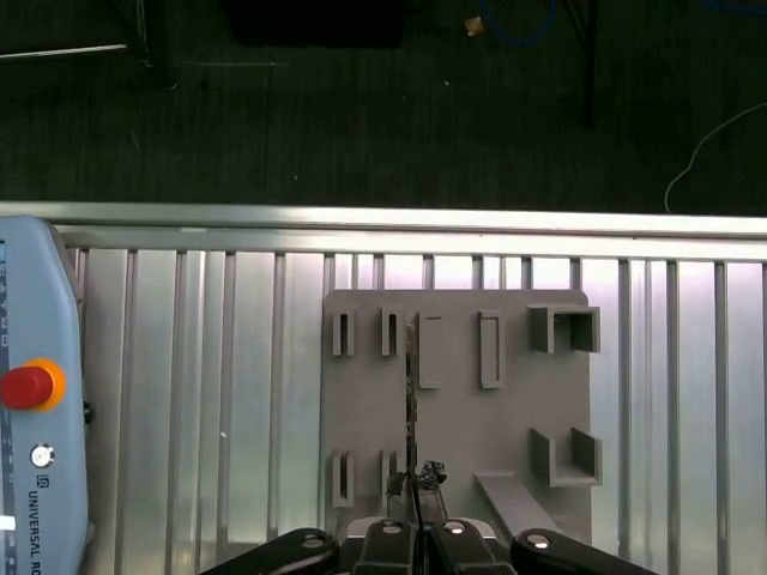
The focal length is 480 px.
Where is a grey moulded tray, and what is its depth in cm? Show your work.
Position in the image: (501, 362)
Opposite edges: (322, 415), (589, 415)
Size in the image = 589 − 322 = 267 px
True size ≈ 20.6 cm
Distance from the camera = focal length × true size / size in the image = 480 × 20.6 / 267 = 37.0 cm
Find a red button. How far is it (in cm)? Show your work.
Position in the image: (25, 386)
Opposite edges: (26, 367), (26, 409)
Size in the image = 409 − 367 = 42 px
True size ≈ 2.8 cm
Distance from the camera = focal length × true size / size in the image = 480 × 2.8 / 42 = 32.0 cm
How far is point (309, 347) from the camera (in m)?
0.375
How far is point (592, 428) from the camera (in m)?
0.373
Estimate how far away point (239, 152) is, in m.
1.174
